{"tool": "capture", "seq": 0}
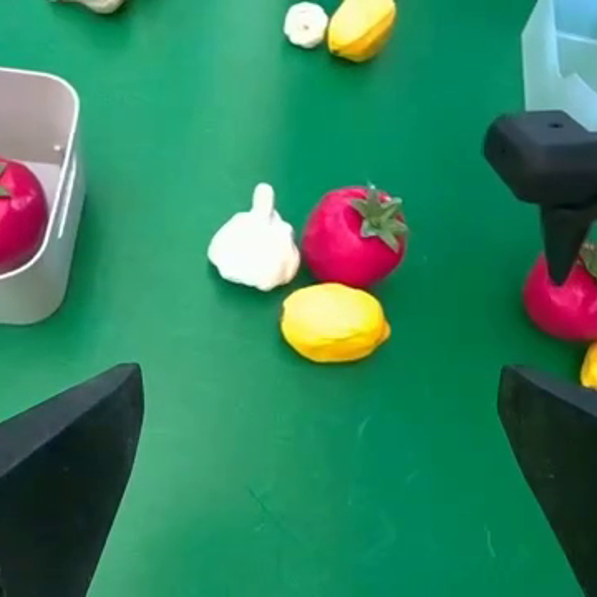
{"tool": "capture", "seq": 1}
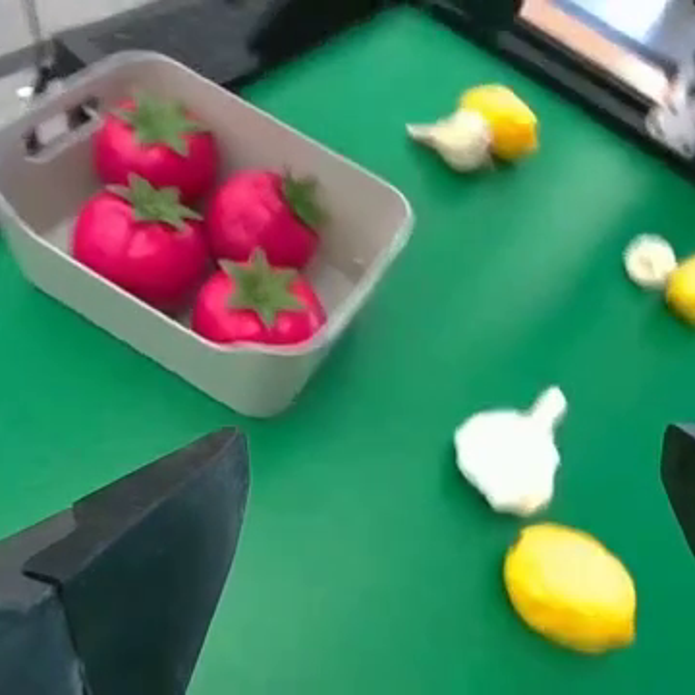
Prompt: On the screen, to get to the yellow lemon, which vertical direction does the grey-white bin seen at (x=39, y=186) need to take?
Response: Down.

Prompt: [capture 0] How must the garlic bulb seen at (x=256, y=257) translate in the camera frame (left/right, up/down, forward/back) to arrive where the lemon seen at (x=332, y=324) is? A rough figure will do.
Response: Right: 2 inches, then down: 2 inches, then back: 1 inch.

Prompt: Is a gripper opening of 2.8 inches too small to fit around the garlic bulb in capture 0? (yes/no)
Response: No.

